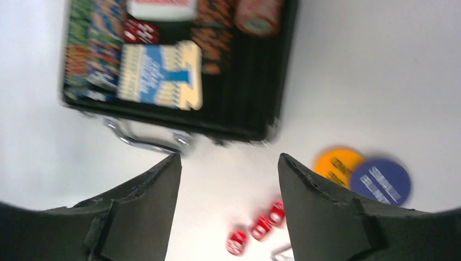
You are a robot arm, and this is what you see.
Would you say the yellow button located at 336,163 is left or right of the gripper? right
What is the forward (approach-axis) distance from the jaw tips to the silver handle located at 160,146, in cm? 8.5
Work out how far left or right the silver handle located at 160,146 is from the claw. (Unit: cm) left: 8.6
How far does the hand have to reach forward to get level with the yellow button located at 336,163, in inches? 1.1
